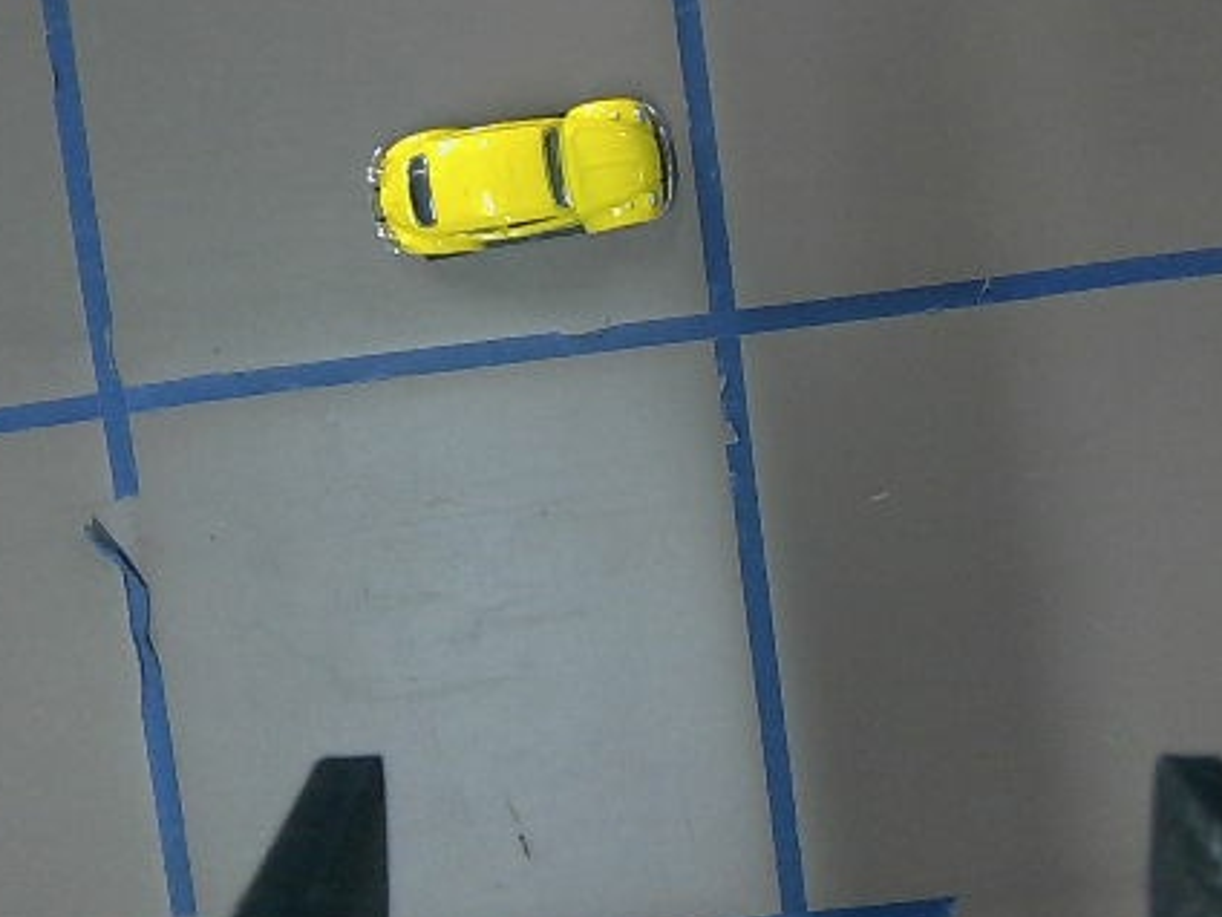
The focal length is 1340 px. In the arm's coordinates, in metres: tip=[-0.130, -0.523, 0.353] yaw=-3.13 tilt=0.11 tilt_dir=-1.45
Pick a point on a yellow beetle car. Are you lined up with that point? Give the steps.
Yellow beetle car: pixel (586, 168)
Going straight down, the gripper lands at: (708, 464)
Gap right in the picture ≈ -0.042 m
Gap up in the picture ≈ 0.112 m
Picture right, in the arm's axes = (cos(yaw), sin(yaw)) = (cos(-3.13), sin(-3.13)) = (-1.000, -0.012)
Picture up, in the arm's axes = (-sin(yaw), cos(yaw)) = (0.012, -1.000)
Move = gap right × picture right + gap up × picture up = -0.042 × (-1.000, -0.012) + 0.112 × (0.012, -1.000) = (0.043, -0.111) m
Target = tip + move = (-0.130, -0.523) + (0.043, -0.111) = (-0.087, -0.634) m
Length of the move = √(0.043² + (-0.111)²) = 0.119 m
Lined up (within 0.02 m)? 0.119 ≥ 0.02, so no
